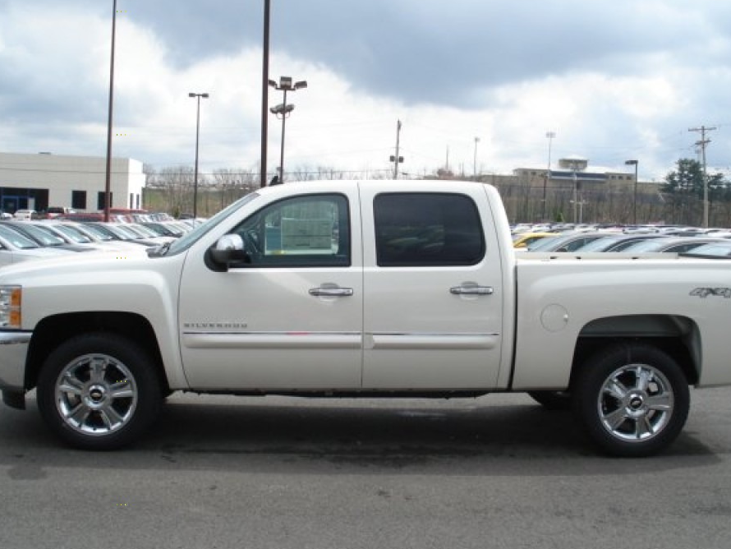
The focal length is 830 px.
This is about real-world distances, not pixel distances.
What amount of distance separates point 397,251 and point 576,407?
69.8 inches

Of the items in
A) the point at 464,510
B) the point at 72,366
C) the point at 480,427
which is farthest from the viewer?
the point at 480,427

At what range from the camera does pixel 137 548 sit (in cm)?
438

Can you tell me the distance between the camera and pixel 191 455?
6093 millimetres

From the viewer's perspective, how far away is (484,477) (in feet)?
18.8

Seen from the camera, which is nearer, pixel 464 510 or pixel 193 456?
pixel 464 510

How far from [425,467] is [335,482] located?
2.41 ft

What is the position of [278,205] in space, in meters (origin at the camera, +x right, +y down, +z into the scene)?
(-0.64, -0.50, 6.07)

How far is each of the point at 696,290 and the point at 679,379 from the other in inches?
26.1

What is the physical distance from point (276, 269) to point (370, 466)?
1560 mm

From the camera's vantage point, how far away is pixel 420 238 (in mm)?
6028

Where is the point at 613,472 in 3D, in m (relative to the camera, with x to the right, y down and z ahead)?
(1.76, 1.41, 5.88)

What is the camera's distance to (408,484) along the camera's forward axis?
5546 millimetres

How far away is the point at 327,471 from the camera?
580 centimetres

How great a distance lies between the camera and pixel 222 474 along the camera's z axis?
5.67m

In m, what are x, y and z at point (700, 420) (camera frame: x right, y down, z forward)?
(3.05, 1.33, 7.53)

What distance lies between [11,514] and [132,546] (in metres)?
0.93

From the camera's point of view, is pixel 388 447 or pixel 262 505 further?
pixel 388 447

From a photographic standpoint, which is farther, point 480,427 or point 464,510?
point 480,427

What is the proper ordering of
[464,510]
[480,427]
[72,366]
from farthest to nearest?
[480,427] → [72,366] → [464,510]

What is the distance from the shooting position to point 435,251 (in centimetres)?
602

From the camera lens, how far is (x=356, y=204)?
239 inches

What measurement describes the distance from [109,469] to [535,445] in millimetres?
3230
